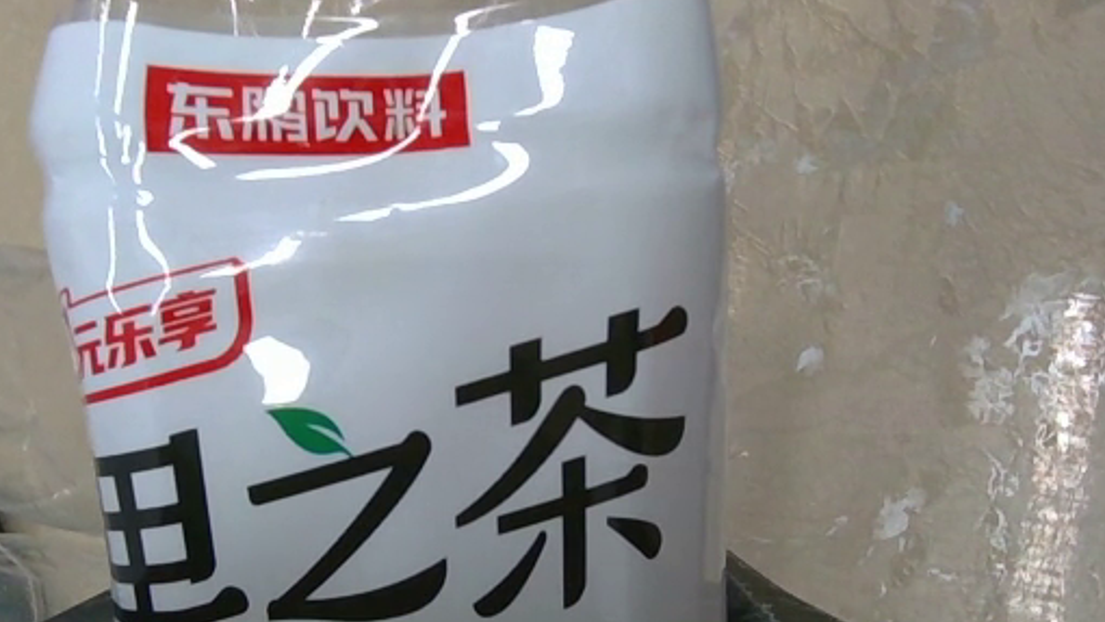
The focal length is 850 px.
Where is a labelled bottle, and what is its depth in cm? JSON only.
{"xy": [375, 128], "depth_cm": 7.0}
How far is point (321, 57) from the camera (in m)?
0.070
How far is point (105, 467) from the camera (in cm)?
7.6
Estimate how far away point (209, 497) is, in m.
0.074
